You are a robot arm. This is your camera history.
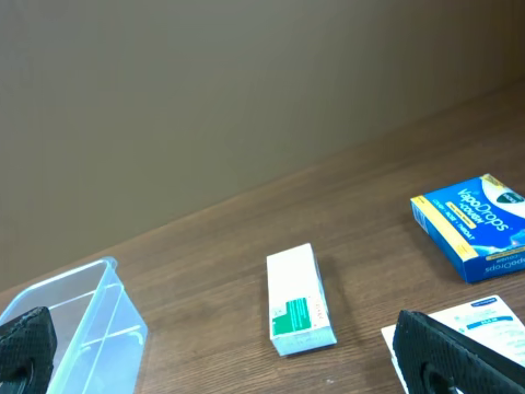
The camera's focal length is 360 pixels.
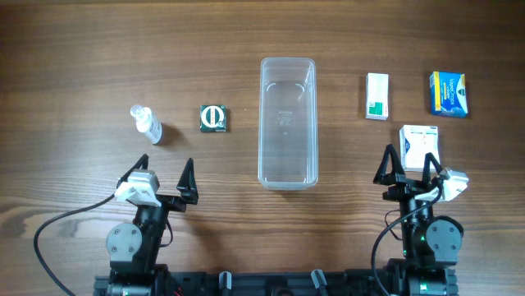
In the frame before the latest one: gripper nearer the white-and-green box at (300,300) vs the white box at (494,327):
the white box
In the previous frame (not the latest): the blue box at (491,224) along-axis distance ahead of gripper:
197 millimeters
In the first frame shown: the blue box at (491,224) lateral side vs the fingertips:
right
